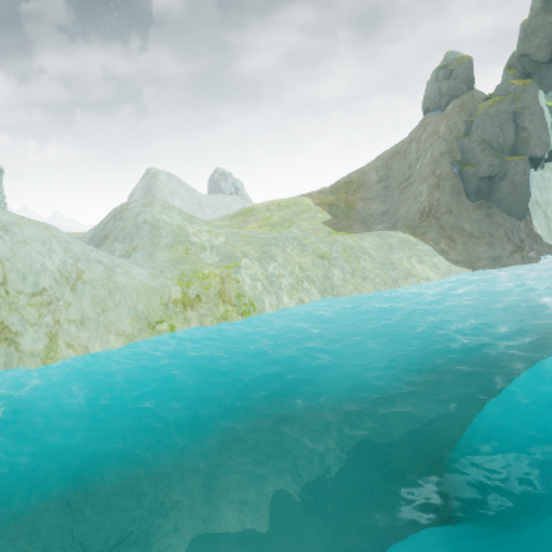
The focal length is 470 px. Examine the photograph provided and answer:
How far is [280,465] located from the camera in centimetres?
2308

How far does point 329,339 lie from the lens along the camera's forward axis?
3043cm

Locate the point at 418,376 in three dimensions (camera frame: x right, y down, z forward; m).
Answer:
(8.48, 6.27, 29.99)

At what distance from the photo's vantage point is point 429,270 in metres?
38.1

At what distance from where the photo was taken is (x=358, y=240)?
3866cm

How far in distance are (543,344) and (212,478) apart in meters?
26.2

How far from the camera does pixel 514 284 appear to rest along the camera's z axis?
39210mm

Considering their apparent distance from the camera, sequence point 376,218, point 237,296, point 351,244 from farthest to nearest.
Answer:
point 376,218 → point 351,244 → point 237,296

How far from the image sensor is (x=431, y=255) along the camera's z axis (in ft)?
131

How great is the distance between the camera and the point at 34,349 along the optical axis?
76.6 ft

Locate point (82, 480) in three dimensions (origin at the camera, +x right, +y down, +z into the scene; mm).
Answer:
(-8477, 8937, 19129)

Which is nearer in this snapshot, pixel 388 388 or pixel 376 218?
pixel 388 388

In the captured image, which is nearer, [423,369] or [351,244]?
[423,369]

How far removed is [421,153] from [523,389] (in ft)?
111

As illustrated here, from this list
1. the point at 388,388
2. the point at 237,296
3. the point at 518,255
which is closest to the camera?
the point at 388,388

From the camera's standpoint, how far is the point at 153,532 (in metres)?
18.1

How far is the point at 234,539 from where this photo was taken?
18.4 meters

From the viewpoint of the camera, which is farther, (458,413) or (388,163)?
(388,163)

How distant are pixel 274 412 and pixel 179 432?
228 inches

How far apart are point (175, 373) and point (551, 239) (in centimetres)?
3643

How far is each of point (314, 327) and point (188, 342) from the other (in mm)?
8552

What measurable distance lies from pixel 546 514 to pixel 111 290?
74.3 ft

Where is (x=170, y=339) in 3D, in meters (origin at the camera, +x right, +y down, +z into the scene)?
(-6.28, 3.80, 27.17)
